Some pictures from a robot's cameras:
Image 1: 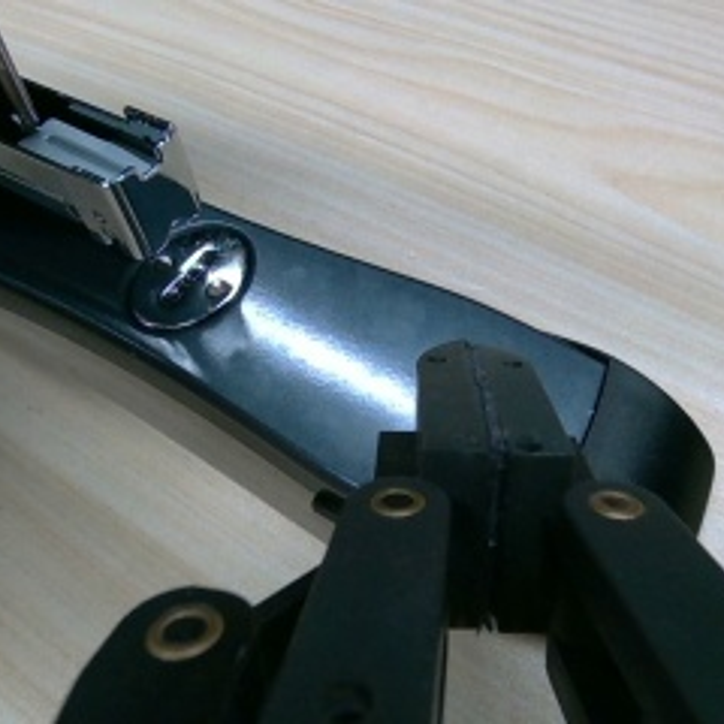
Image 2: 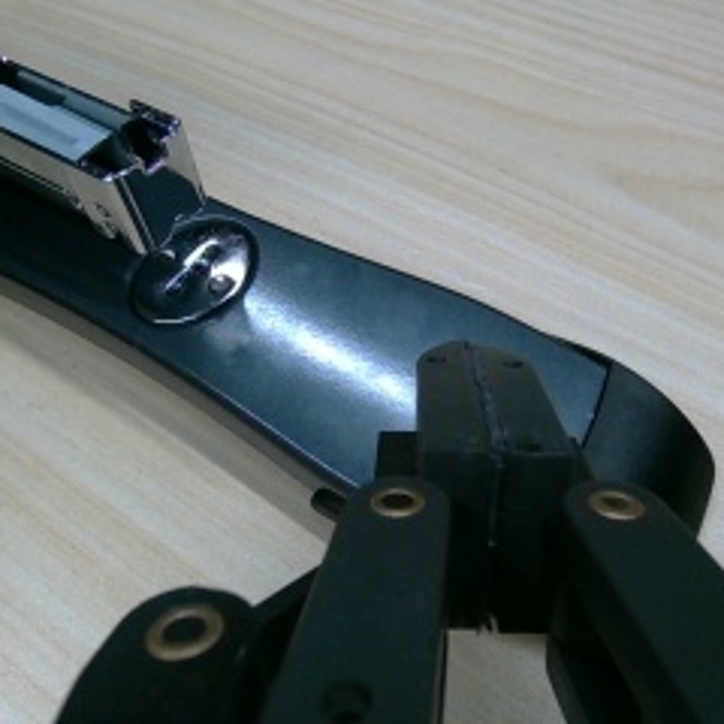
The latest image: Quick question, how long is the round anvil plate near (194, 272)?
26 mm, roughly.

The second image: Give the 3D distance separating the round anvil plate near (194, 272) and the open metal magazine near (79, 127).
Approximately 33 mm.

